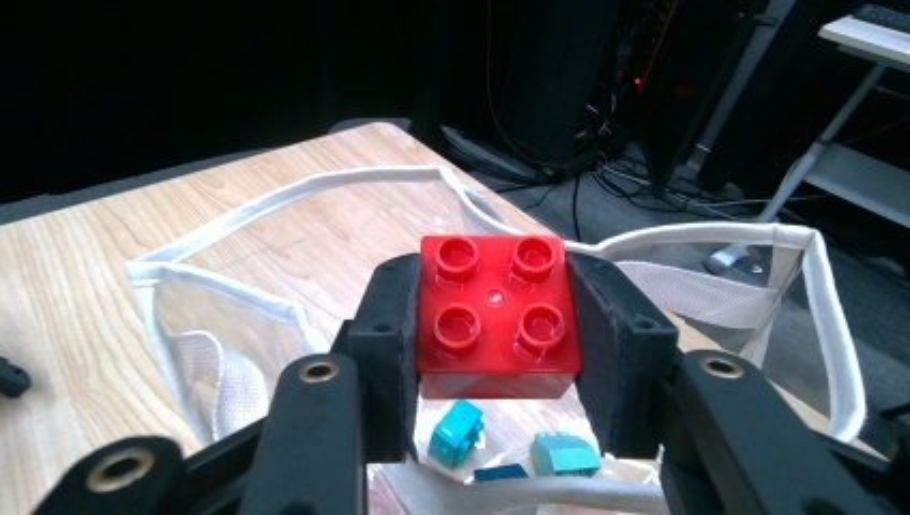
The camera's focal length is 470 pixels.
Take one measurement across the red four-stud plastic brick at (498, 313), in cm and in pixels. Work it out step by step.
True size ≈ 3.8 cm
Endpoints: (498, 237), (498, 398)
Apparent size = 398 − 237 = 161 px
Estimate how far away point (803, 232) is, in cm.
19.9
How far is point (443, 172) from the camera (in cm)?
23.5
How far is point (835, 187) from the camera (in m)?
1.58
